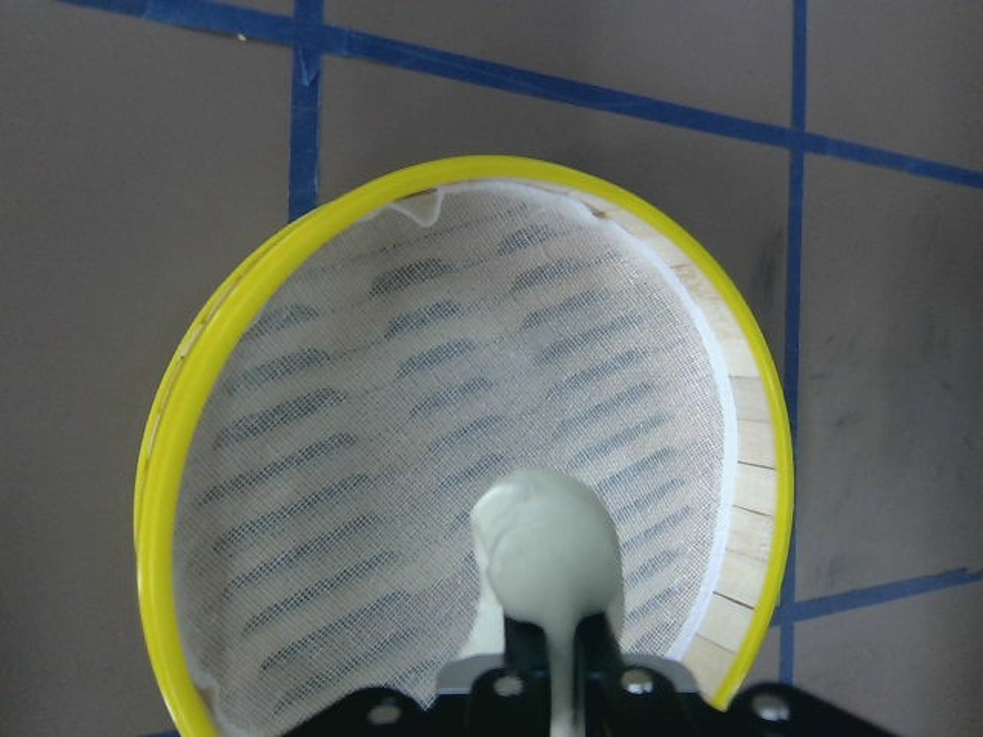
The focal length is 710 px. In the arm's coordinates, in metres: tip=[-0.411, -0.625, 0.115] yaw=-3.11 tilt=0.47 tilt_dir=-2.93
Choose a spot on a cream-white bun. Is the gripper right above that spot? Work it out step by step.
Cream-white bun: pixel (542, 556)
Going straight down, the gripper lands at: (404, 530)
Offset right in the image: about -0.006 m, after correcting for the viewing angle (in raw pixels, the point is right of the landing spot)
Offset up in the image: about 0.018 m, after correcting for the viewing angle (in raw pixels, the point is below the landing spot)
Image right, in the arm's axes = (cos(yaw), sin(yaw)) = (cos(-3.11), sin(-3.11)) = (-1.000, -0.032)
Image up, in the arm's axes = (-sin(yaw), cos(yaw)) = (0.032, -1.000)
Move = offset right * image right + offset up * image up = -0.006 * (-1.000, -0.032) + 0.018 * (0.032, -1.000) = (0.007, -0.018) m
New position = tip + move = (-0.411, -0.625) + (0.007, -0.018) = (-0.404, -0.643) m
Length of the move = sqrt(0.007^2 + (-0.018)^2) = 0.019 m
Lined up (within 0.02 m)? 0.019 < 0.02, so yes
